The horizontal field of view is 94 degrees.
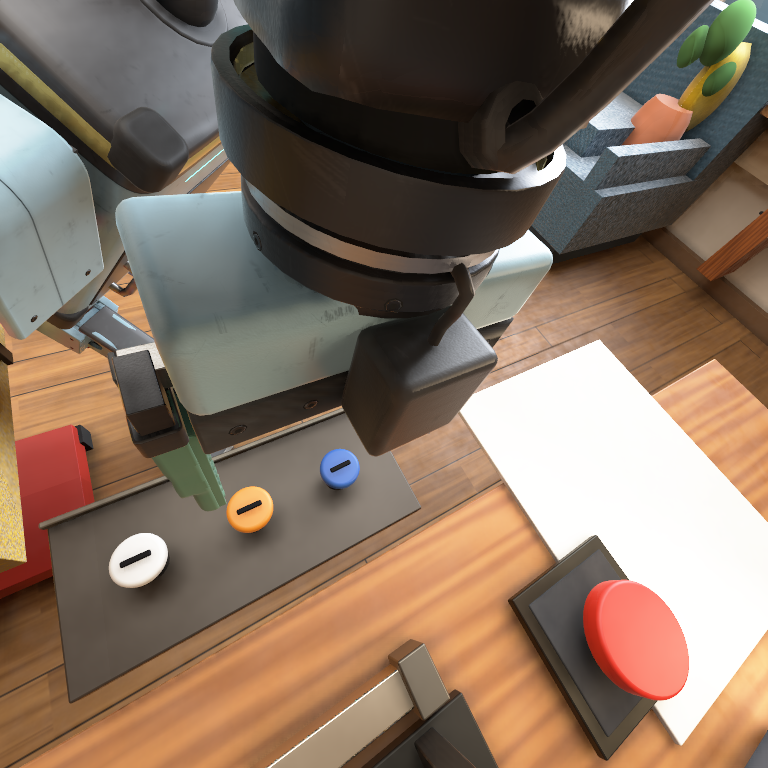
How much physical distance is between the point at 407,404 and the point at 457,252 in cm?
3.4

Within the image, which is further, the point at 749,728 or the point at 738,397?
the point at 738,397

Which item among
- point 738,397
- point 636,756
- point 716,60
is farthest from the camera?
point 716,60

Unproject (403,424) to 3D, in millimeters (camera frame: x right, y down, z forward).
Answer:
(5, 10, 91)

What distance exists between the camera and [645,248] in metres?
2.332

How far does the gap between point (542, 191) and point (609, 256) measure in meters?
2.636

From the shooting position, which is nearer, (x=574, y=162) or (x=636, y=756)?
(x=636, y=756)

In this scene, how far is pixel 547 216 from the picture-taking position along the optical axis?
5.799 ft

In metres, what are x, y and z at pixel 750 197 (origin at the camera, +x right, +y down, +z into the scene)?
(1.990, -1.013, 1.947)

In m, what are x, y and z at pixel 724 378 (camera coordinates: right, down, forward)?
(0.609, -0.010, 0.641)

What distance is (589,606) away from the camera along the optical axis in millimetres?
340

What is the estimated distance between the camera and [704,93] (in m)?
1.573

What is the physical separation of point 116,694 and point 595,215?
7.547ft

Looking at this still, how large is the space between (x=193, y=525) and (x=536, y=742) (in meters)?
0.373

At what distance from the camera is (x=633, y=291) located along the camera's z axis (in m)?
2.056

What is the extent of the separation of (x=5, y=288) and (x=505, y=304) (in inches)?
13.59

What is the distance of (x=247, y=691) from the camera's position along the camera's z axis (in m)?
0.306

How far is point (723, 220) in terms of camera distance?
6.788ft

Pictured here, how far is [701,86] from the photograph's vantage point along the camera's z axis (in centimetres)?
156.2

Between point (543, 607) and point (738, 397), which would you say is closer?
point (543, 607)

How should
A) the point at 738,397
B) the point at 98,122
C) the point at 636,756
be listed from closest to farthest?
the point at 98,122 → the point at 636,756 → the point at 738,397

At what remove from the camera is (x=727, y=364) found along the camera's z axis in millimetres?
1886

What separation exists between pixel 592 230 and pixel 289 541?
1981 mm
